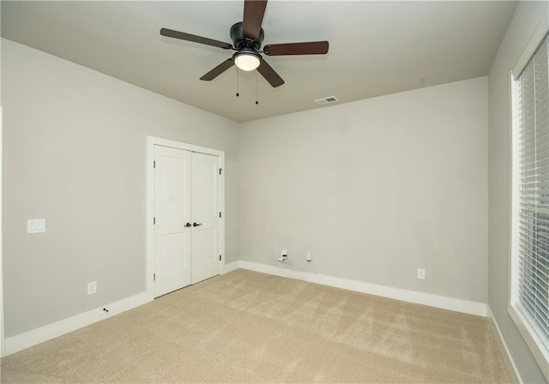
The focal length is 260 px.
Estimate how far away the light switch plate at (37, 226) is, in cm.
258.0
